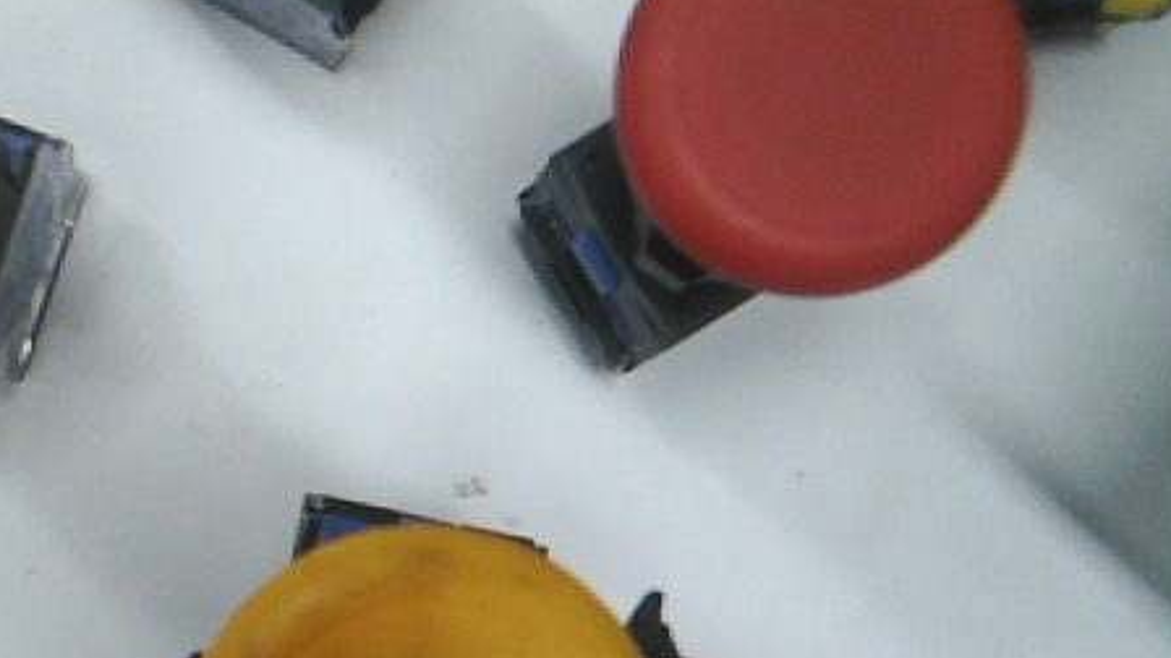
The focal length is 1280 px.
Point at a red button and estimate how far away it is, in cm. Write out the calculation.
Position in the image: (822, 74)
Edges: (618, 90), (1025, 90)
Span in the image = 1025 - 618 = 407 px
Actual span: about 3.8 cm
Depth = focal length * actual span / span in the image = 1280 * 3.8 / 407 = 12.0 cm
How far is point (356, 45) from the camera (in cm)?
19.5
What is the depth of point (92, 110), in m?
0.19
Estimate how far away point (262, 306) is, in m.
0.19
